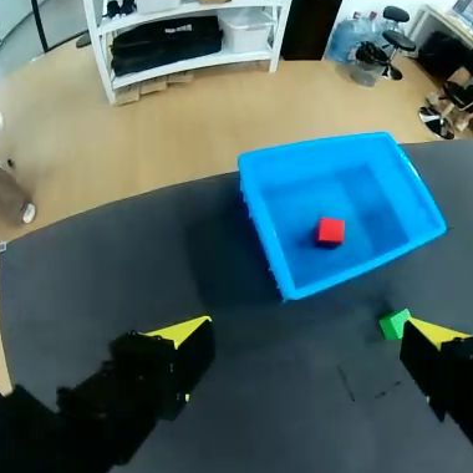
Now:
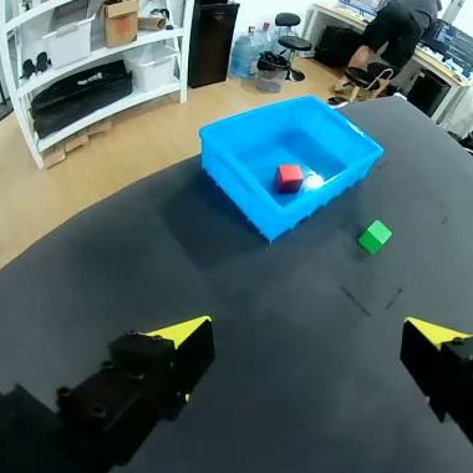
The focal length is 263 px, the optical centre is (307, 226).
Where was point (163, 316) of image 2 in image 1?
hidden
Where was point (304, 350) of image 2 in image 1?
[276, 412]
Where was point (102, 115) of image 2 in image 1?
[185, 66]
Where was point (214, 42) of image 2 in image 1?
[315, 20]
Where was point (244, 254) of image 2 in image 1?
[254, 305]
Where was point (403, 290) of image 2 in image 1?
[401, 383]
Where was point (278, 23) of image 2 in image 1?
[385, 15]
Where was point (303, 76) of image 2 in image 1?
[401, 76]
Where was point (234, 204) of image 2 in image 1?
[263, 245]
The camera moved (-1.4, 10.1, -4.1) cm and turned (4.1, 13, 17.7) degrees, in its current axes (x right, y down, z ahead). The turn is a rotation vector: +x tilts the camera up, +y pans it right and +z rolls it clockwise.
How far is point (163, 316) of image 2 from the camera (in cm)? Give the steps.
Match in image 1: hidden, so can't triangulate
Estimated depth ≈ 23.0 cm
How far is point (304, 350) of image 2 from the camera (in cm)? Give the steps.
Match in image 1: (276, 412)
Lens distortion: too large to triangulate
Estimated depth ≈ 25.6 cm
